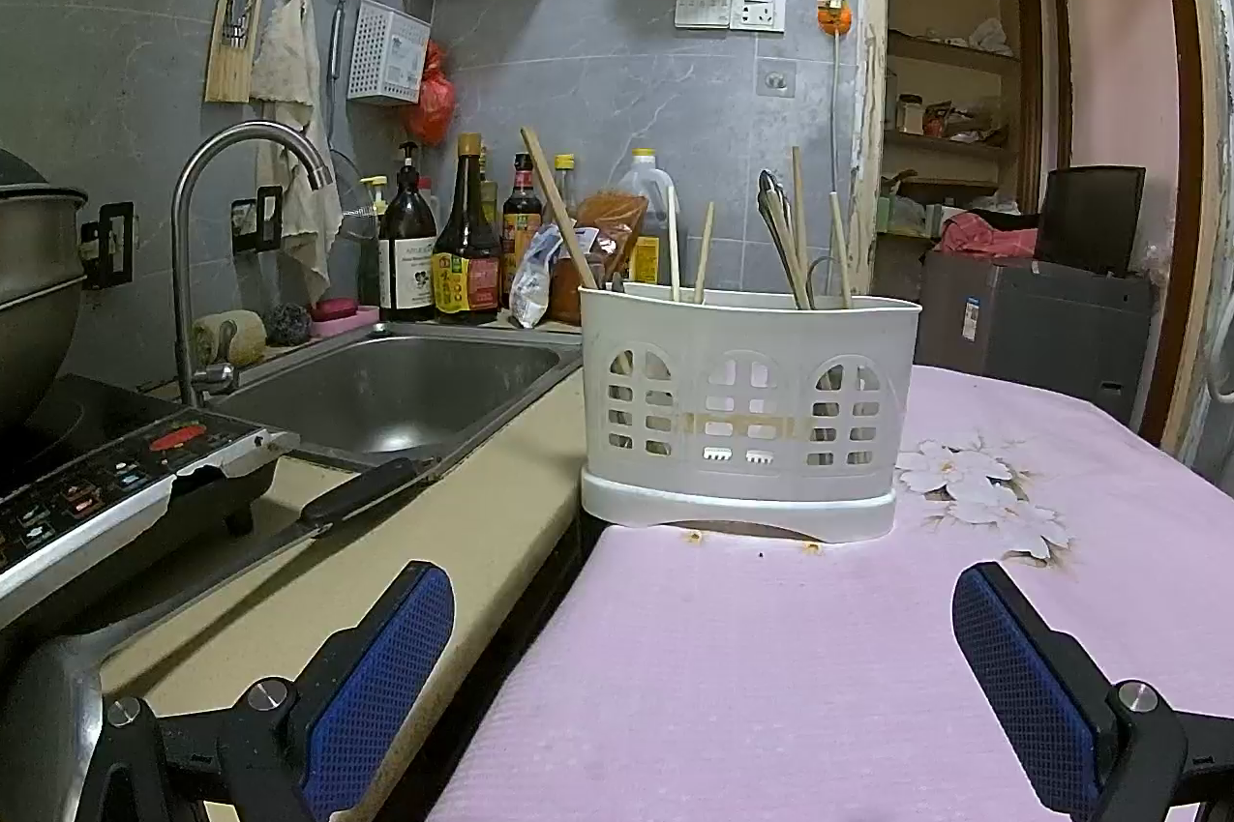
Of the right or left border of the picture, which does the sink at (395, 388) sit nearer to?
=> Left
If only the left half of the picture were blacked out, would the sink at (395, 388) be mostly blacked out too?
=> Yes
